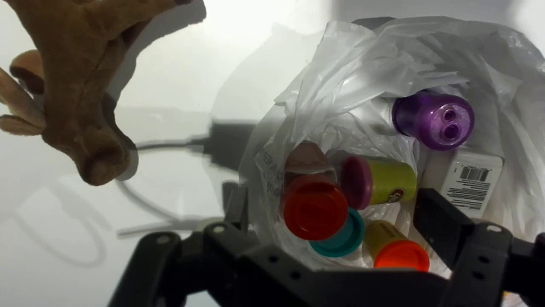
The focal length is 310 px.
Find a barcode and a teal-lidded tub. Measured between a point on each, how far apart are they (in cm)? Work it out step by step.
Barcode: pixel (474, 173), depth ≈ 28.6 cm
Teal-lidded tub: pixel (340, 239), depth ≈ 27.9 cm
Gap in the image plane ≈ 13.7 cm
Depth gap = 28.6 - 27.9 = 0.7 cm
Distance = √(gap in the image plane² + depth gap²) = √(13.7² + 0.7²) = 13.7 cm
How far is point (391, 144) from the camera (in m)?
0.303
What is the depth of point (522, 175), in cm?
27.9
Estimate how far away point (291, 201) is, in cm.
20.4
